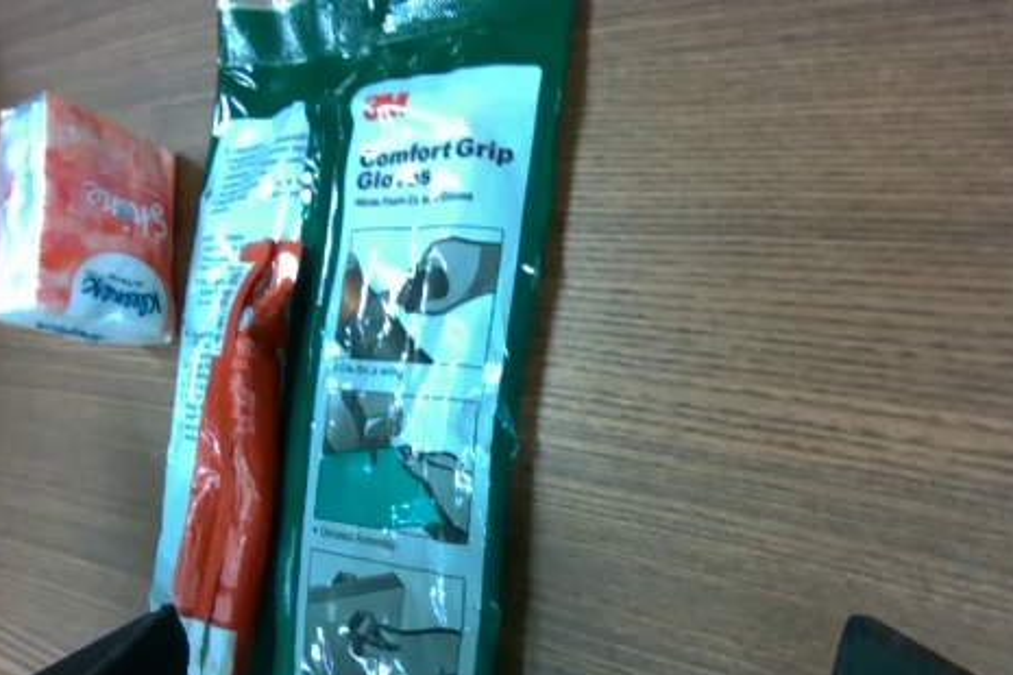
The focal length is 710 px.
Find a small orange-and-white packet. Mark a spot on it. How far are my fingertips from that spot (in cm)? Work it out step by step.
Where the fingertips would meet: at (507, 649), depth ≈ 9.5 cm
Small orange-and-white packet: at (83, 177), depth ≈ 23.0 cm
Ahead = object depth - fingertip depth = 23.0 - 9.5 = 13.5 cm
Right of the fingertips ≈ -14.0 cm
Down from the fingertips ≈ -10.5 cm
Straight-line distance = √(ahead² + right² + down²) = √(13.5² + (-14.0)² + (-10.5)²) = 22.1 cm
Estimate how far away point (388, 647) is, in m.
0.193
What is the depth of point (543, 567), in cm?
19.3
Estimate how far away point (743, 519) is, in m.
0.171
